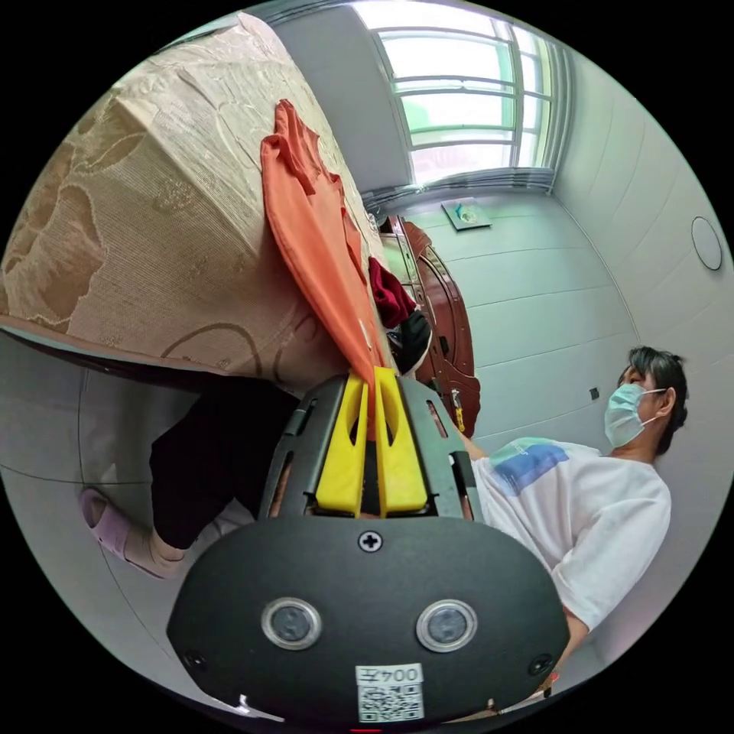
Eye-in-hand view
What distance is the spot at (492, 388) from the camera at?
(A) 1.9 m
(B) 1.2 m
(C) 3.0 m
(D) 0.7 m
-> A
Which is at a greater distance from the camera, the spot at (526, 384) or the spot at (226, 319)?
(A) the spot at (226, 319)
(B) the spot at (526, 384)
-> B
If you measured straight from the spot at (526, 384) to the spot at (551, 341) with a ruler, what would you get?
(A) 0.9 m
(B) 0.6 m
-> B
I want the one farther from the camera, the spot at (387, 283) or the spot at (491, 427).
(A) the spot at (491, 427)
(B) the spot at (387, 283)
-> A
